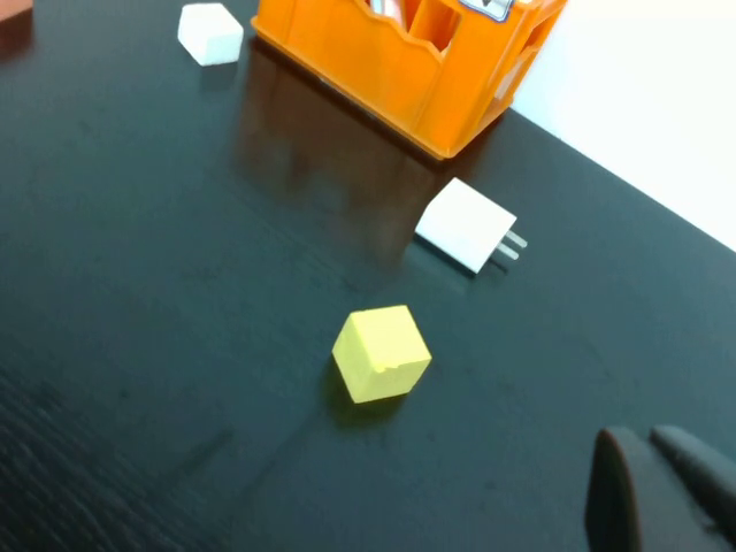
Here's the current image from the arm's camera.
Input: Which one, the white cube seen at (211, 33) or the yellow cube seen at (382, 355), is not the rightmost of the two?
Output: the white cube
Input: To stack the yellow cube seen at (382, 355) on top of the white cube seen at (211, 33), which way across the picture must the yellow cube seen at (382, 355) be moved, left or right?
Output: left
